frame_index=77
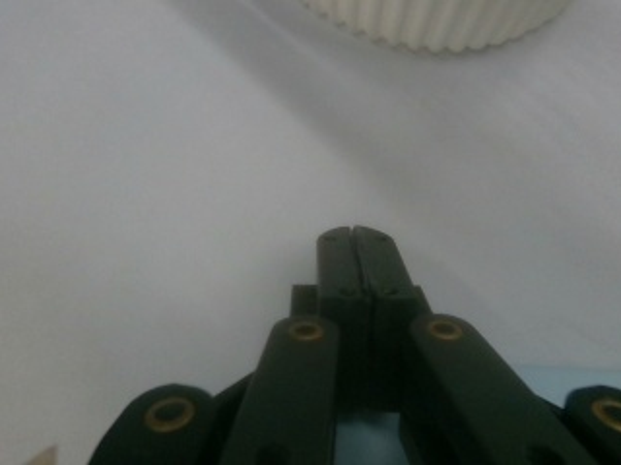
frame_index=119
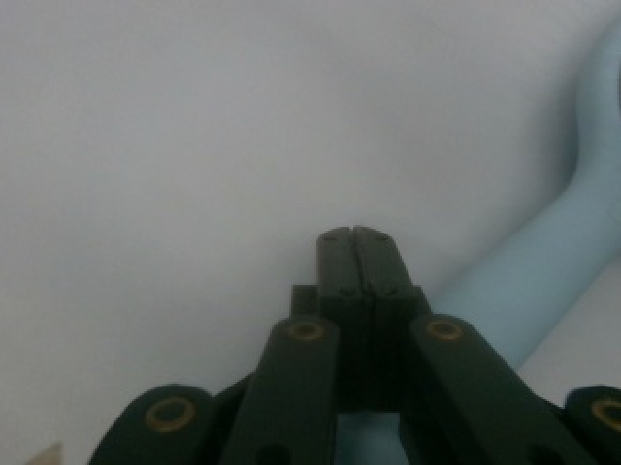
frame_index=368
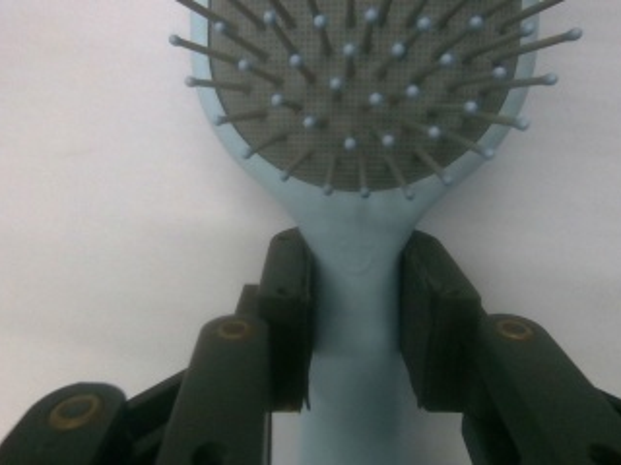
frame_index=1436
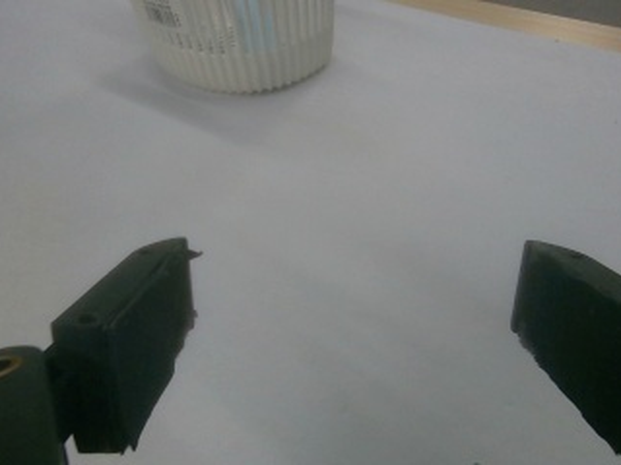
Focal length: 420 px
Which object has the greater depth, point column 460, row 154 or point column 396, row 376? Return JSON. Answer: {"value": "point column 460, row 154"}
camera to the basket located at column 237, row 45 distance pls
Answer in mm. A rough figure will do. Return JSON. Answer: {"value_mm": 270}
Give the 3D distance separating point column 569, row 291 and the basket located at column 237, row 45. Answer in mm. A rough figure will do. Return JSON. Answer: {"value_mm": 250}
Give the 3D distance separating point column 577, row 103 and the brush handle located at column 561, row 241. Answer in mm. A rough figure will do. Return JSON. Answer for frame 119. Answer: {"value_mm": 45}
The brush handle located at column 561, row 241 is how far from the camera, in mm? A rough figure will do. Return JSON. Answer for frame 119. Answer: {"value_mm": 113}
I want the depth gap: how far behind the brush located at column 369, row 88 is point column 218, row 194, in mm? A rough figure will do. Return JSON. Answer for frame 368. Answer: {"value_mm": 57}
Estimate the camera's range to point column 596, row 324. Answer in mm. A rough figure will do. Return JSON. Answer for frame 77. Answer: {"value_mm": 118}
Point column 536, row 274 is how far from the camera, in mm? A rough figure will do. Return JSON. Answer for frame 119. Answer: {"value_mm": 111}
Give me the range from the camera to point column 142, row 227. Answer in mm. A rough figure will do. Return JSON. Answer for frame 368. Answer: {"value_mm": 134}
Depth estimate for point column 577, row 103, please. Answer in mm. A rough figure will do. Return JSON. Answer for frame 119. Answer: {"value_mm": 125}
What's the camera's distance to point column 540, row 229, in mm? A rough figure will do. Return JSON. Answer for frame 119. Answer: {"value_mm": 116}
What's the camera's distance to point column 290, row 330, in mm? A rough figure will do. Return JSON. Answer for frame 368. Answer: {"value_mm": 71}
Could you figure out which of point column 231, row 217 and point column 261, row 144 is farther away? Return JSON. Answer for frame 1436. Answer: {"value": "point column 261, row 144"}
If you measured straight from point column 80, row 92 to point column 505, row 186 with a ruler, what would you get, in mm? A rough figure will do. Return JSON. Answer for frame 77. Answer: {"value_mm": 144}
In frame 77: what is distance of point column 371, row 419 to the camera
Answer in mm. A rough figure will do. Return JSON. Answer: {"value_mm": 82}
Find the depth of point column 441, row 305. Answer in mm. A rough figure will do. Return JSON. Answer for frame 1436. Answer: {"value_mm": 183}
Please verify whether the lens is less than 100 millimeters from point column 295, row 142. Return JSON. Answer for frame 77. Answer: {"value": false}
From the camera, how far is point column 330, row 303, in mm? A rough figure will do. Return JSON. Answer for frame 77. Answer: {"value_mm": 75}
